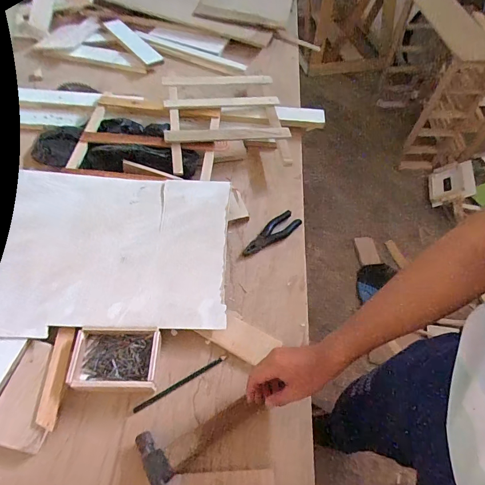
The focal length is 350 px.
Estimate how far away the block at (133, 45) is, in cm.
109.5
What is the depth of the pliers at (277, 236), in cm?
72.9
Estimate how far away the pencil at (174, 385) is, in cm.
56.6
